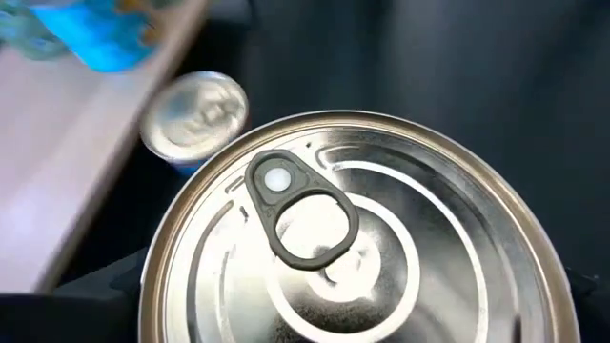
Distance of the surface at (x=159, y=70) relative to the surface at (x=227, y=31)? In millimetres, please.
108 mm
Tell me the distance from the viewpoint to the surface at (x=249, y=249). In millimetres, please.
81 mm
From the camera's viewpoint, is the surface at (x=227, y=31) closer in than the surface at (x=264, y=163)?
No
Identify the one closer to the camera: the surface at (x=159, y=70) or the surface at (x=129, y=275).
The surface at (x=129, y=275)
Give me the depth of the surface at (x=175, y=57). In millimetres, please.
291 mm
